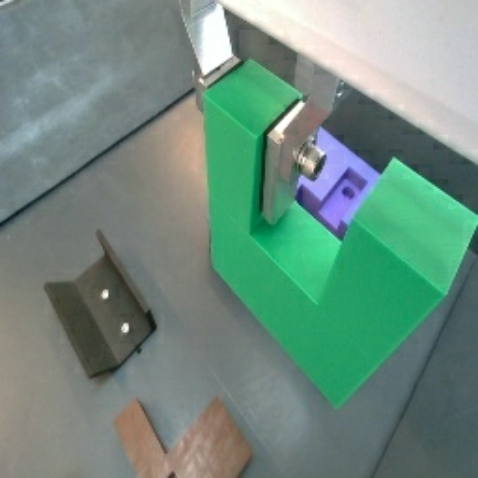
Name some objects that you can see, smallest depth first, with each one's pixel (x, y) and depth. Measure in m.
brown wooden block: [213, 447]; 0.305 m
brown wooden block: [137, 435]; 0.307 m
black metal bracket: [105, 318]; 0.386 m
purple plastic block: [344, 182]; 0.460 m

